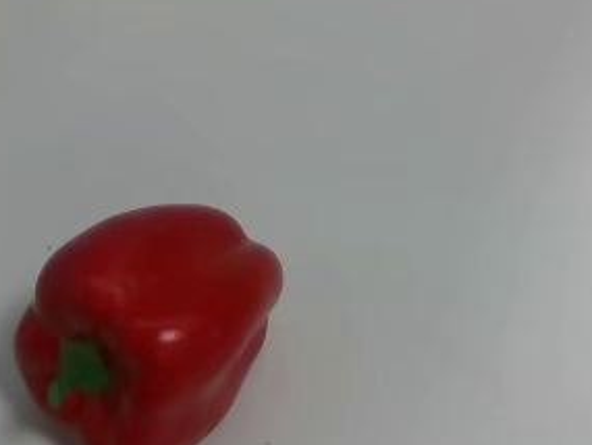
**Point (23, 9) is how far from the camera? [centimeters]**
58.2 cm

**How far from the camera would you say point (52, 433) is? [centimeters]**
42.8 cm

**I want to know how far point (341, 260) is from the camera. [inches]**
19.1 in

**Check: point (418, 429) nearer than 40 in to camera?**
Yes

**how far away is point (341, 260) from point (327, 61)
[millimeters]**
117 mm

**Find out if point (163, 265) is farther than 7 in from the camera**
Yes

